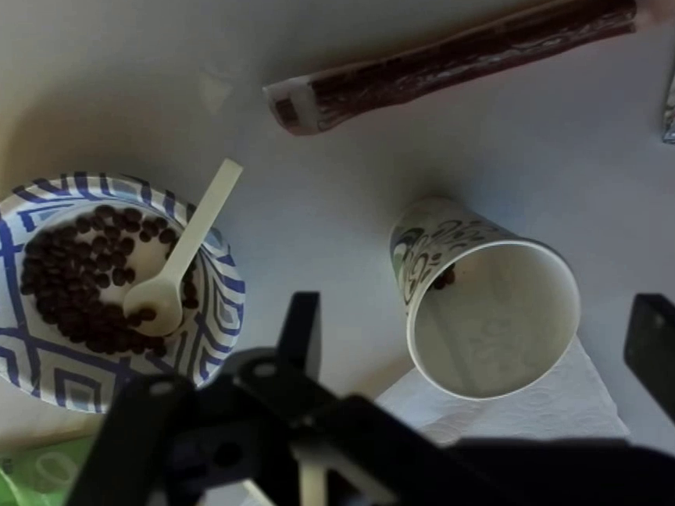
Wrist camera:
Point to a long dark-red wrapped stick.
(x=471, y=59)
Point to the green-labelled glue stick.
Not in frame
How far into the scene is the pale spoon, counting from the camera?
31.6 centimetres
Locate a bowl and estimate the distance from the camera (centimeters).
(x=9, y=314), 34.1 centimetres
